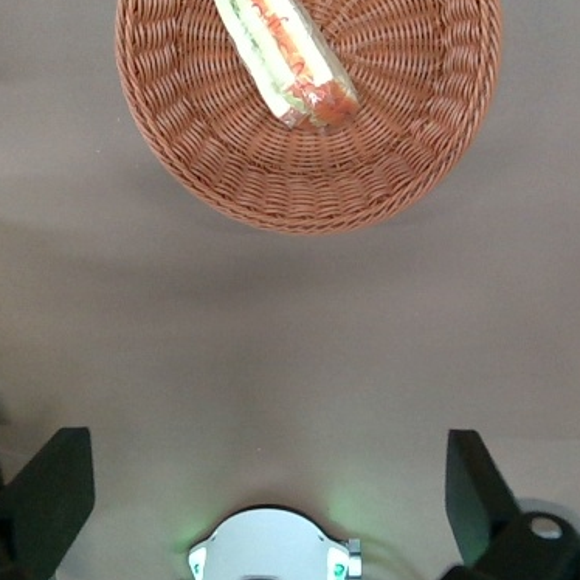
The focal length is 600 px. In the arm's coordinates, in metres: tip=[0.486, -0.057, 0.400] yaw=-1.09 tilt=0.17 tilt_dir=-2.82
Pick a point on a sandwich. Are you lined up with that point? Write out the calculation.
Sandwich: at (283, 37)
Where the gripper would land: (314, 159)
Offset right in the image ~ -0.017 m
Offset up in the image ~ 0.102 m
Image right, in the arm's axes = (cos(yaw), sin(yaw)) = (cos(-1.09), sin(-1.09)) = (0.462, -0.887)
Image up, in the arm's axes = (-sin(yaw), cos(yaw)) = (0.887, 0.462)
Move = offset right * image right + offset up * image up = -0.017 * (0.462, -0.887) + 0.102 * (0.887, 0.462) = (0.083, 0.062) m
Goal = tip + move = (0.486, -0.057) + (0.083, 0.062) = (0.569, 0.005) m
Length of the move = sqrt(0.083**2 + 0.062**2) = 0.104 m
Lined up (within 0.02 m)? 0.104 >= 0.02, so no
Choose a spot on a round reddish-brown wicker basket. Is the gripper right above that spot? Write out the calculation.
Round reddish-brown wicker basket: at (414, 129)
Where the gripper would land: (314, 159)
Offset right in the image ~ 0.086 m
Offset up in the image ~ 0.026 m
Image right, in the arm's axes = (cos(yaw), sin(yaw)) = (cos(-1.09), sin(-1.09)) = (0.462, -0.887)
Image up, in the arm's axes = (-sin(yaw), cos(yaw)) = (0.887, 0.462)
Move = offset right * image right + offset up * image up = 0.086 * (0.462, -0.887) + 0.026 * (0.887, 0.462) = (0.063, -0.064) m
Goal = tip + move = (0.486, -0.057) + (0.063, -0.064) = (0.549, -0.121) m
Length of the move = sqrt(0.063**2 + (-0.064)**2) = 0.090 m
Lined up (within 0.02 m)? 0.090 >= 0.02, so no
